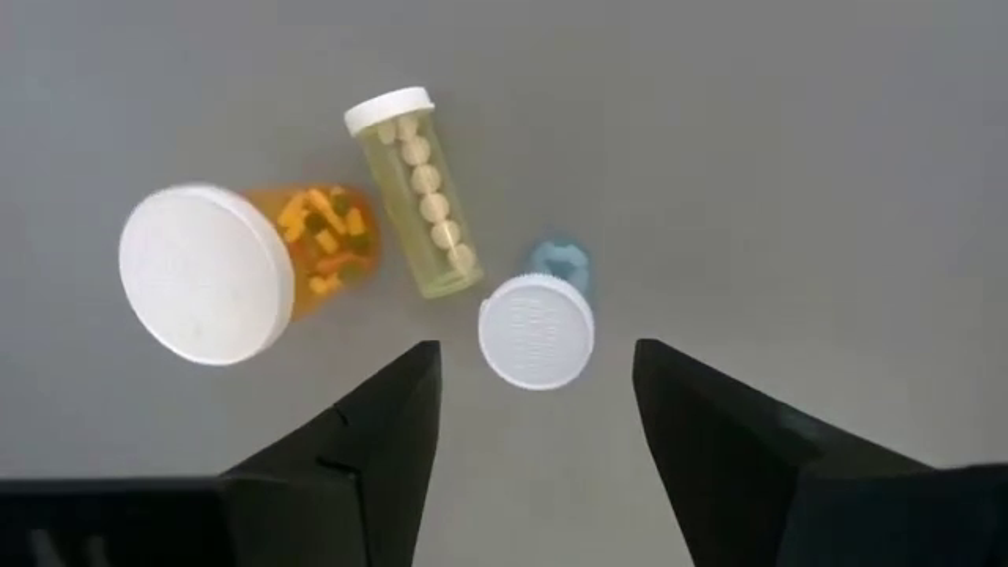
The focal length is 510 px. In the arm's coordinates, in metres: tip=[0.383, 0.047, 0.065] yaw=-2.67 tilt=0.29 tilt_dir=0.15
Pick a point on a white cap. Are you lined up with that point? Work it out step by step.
White cap: pixel (536, 328)
Going straight down, the gripper lands at: (555, 359)
Gap right in the picture ≈ -0.004 m
Gap up in the picture ≈ 0.007 m
Picture right, in the arm's axes = (cos(yaw), sin(yaw)) = (cos(-2.67), sin(-2.67)) = (-0.891, -0.454)
Picture up, in the arm's axes = (-sin(yaw), cos(yaw)) = (0.454, -0.891)
Move = gap right * picture right + gap up * picture up = -0.004 * (-0.891, -0.454) + 0.007 * (0.454, -0.891) = (0.007, -0.004) m
Target = tip + move = (0.383, 0.047) + (0.007, -0.004) = (0.390, 0.043) m
Length of the move = sqrt(0.007^2 + (-0.004)^2) = 0.008 m
Lined up (within 0.02 m)? 0.008 < 0.02, so yes
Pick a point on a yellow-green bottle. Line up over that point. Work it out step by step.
Yellow-green bottle: pixel (413, 192)
Going straight down, the gripper lands at: (555, 359)
Gap right in the picture ≈ -0.054 m
Gap up in the picture ≈ 0.031 m
Picture right, in the arm's axes = (cos(yaw), sin(yaw)) = (cos(-2.67), sin(-2.67)) = (-0.891, -0.454)
Picture up, in the arm's axes = (-sin(yaw), cos(yaw)) = (0.454, -0.891)
Move = gap right * picture right + gap up * picture up = -0.054 * (-0.891, -0.454) + 0.031 * (0.454, -0.891) = (0.062, -0.003) m
Target = tip + move = (0.383, 0.047) + (0.062, -0.003) = (0.445, 0.044) m
Length of the move = sqrt(0.062^2 + (-0.003)^2) = 0.062 m
Lined up already (within 0.02 m)? 0.062 >= 0.02, so no
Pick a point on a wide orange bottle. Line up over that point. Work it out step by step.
Wide orange bottle: pixel (221, 271)
Going straight down, the gripper lands at: (555, 359)
Gap right in the picture ≈ -0.078 m
Gap up in the picture ≈ 0.017 m
Picture right, in the arm's axes = (cos(yaw), sin(yaw)) = (cos(-2.67), sin(-2.67)) = (-0.891, -0.454)
Picture up, in the arm's axes = (-sin(yaw), cos(yaw)) = (0.454, -0.891)
Move = gap right * picture right + gap up * picture up = -0.078 * (-0.891, -0.454) + 0.017 * (0.454, -0.891) = (0.077, 0.020) m
Target = tip + move = (0.383, 0.047) + (0.077, 0.020) = (0.460, 0.067) m
Length of the move = sqrt(0.077^2 + 0.020^2) = 0.080 m
Lined up already (within 0.02 m)? 0.080 >= 0.02, so no
